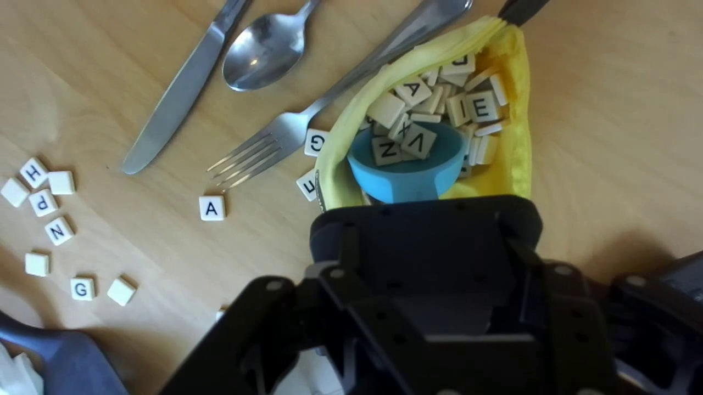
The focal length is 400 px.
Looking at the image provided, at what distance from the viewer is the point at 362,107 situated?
0.227m

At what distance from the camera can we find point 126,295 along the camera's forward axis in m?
0.335

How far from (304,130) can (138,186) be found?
145mm

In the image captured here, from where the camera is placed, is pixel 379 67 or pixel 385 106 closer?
pixel 385 106

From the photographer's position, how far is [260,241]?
313 mm

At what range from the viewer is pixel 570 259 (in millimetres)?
280

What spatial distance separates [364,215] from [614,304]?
0.089m

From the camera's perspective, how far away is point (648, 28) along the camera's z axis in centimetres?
24.9

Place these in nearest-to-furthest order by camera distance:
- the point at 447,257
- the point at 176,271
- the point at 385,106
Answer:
1. the point at 447,257
2. the point at 385,106
3. the point at 176,271

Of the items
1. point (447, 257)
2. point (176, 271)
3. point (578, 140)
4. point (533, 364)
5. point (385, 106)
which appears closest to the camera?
point (533, 364)

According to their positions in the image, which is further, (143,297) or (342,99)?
(143,297)

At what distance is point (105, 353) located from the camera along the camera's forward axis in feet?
1.156

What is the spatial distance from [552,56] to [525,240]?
161 mm

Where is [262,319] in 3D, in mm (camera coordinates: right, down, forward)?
(-23, 30, 101)

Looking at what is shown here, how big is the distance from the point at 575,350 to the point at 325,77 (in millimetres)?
243

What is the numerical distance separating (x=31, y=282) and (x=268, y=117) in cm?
26.2

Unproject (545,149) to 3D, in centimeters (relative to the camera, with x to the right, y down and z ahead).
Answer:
(12.8, -3.4, 27.0)

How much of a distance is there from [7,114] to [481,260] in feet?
1.261

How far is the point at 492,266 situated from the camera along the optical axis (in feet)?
0.466

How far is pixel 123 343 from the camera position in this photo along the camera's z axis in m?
0.348

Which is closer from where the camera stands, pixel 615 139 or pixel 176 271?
pixel 615 139

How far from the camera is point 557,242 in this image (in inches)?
11.01

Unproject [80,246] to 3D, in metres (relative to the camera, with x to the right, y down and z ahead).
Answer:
(-0.230, 0.039, 0.338)
